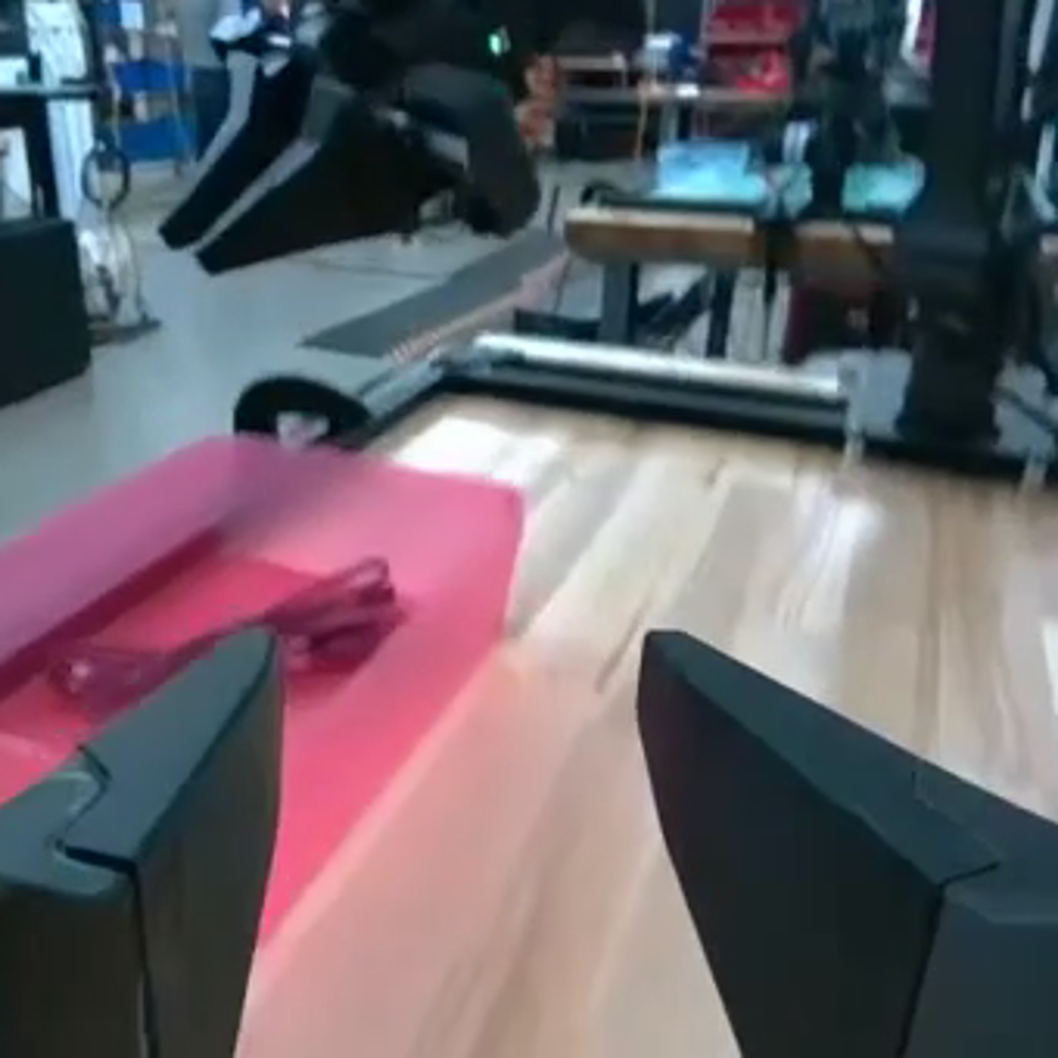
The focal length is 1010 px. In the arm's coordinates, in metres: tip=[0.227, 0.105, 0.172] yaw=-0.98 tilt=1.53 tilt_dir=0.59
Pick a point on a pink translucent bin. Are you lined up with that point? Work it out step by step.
Pink translucent bin: at (241, 518)
Where the gripper would land if lowered vertically: below the image
Error right in the image ≈ -0.098 m
Error up in the image ≈ 0.408 m
Image right, in the arm's axes = (cos(yaw), sin(yaw)) = (cos(-0.98), sin(-0.98)) = (0.557, -0.830)
Image up, in the arm's axes = (-sin(yaw), cos(yaw)) = (0.830, 0.557)
Move = error right * image right + error up * image up = -0.098 * (0.557, -0.830) + 0.408 * (0.830, 0.557) = (0.284, 0.309) m
Goal = tip + move = (0.227, 0.105) + (0.284, 0.309) = (0.511, 0.414) m
Length of the move = sqrt(0.284^2 + 0.309^2) = 0.420 m
Lined up (within 0.02 m)? 0.420 >= 0.02, so no
